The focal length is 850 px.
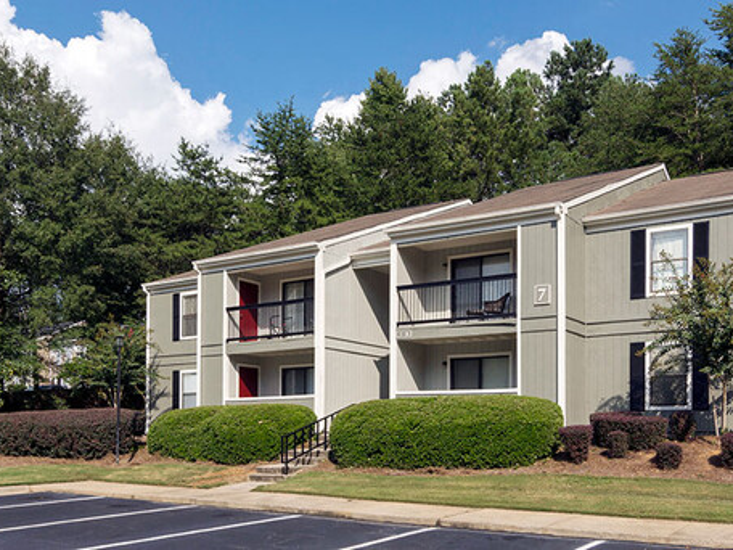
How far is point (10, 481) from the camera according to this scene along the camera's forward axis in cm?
1947

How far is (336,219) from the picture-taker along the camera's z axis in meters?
42.6

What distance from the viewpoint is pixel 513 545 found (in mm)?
10683

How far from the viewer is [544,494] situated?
14.6 meters

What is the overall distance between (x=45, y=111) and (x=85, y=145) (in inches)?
102

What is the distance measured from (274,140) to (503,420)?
3139 cm

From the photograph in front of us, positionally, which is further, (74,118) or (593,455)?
(74,118)

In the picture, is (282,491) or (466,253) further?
(466,253)

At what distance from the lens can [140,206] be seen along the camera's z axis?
146 feet

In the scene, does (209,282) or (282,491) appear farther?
(209,282)

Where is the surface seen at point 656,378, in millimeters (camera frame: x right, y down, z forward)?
(6637, 2373, 19043)

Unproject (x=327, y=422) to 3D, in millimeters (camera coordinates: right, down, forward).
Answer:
(-1039, 3905, 22536)

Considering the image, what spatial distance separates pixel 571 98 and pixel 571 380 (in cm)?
4277

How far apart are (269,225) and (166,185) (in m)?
7.77

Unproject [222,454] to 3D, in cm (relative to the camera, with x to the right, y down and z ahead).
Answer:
(-361, 451, 2151)

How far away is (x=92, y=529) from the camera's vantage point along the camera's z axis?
1279 cm

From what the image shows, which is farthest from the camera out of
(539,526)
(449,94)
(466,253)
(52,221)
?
(449,94)

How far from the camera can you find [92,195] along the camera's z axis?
3999 cm

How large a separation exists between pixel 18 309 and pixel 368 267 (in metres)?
19.6

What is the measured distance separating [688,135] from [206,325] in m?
23.5

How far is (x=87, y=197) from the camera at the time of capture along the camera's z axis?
39713mm

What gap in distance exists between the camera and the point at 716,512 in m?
12.2

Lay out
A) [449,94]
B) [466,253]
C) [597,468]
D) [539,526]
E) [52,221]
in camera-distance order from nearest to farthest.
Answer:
[539,526] → [597,468] → [466,253] → [52,221] → [449,94]
